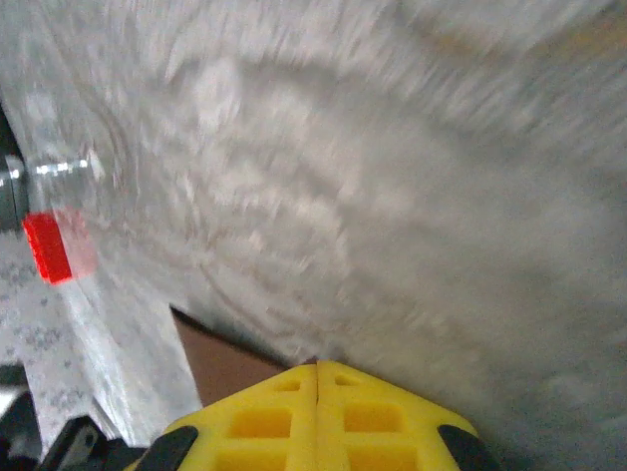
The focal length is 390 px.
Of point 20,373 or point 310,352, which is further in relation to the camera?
point 20,373

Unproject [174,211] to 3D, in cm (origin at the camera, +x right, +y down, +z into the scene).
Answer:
(-5.0, -0.9, 13.9)

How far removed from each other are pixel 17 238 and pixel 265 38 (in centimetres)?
73.0

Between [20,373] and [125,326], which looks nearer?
[20,373]

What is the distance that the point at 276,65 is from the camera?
7.7cm

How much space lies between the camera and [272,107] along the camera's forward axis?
0.082 m

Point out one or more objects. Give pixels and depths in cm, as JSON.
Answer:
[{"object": "paper", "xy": [223, 360], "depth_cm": 13.3}]

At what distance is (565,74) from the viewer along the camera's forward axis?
4.3 cm

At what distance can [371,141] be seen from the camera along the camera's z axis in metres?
0.066

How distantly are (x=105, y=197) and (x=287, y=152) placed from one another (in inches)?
6.31

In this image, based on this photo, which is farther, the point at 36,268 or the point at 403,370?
the point at 36,268

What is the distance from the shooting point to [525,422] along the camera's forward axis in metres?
0.060

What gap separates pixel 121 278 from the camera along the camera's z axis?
233 millimetres

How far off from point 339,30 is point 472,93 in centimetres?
2.6

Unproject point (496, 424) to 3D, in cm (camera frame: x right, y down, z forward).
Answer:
(3.0, 3.1, 6.4)

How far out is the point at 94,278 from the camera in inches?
11.89

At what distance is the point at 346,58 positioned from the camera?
6.4 cm
